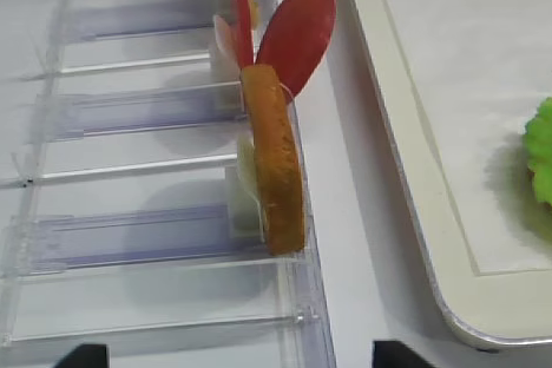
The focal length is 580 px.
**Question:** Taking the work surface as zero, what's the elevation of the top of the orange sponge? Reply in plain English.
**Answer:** Its top is 97 millimetres up.

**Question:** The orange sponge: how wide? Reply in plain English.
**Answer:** Around 18 millimetres, I'd say.

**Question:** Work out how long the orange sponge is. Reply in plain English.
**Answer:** My estimate is 95 millimetres.

